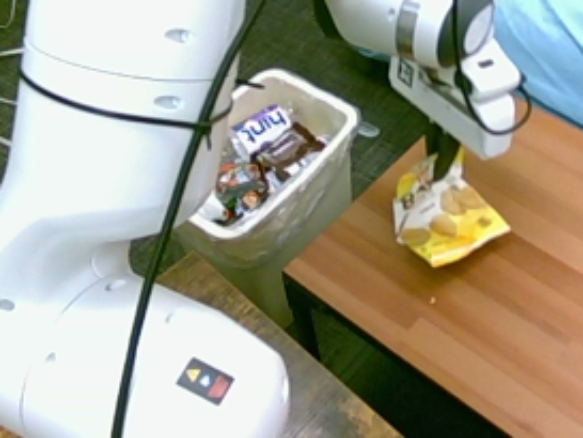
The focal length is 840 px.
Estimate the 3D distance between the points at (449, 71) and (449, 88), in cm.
3.9
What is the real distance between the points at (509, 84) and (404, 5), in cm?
17.3
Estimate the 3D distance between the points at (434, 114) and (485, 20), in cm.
19.9
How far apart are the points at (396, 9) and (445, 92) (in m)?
0.189
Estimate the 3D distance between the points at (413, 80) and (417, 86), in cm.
1.1
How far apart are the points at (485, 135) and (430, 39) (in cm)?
16.3
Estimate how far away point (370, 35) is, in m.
0.870
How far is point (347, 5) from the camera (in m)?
0.857
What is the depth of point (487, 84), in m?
0.934
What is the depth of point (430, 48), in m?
0.849
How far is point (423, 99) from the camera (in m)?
1.049
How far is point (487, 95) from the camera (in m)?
0.934
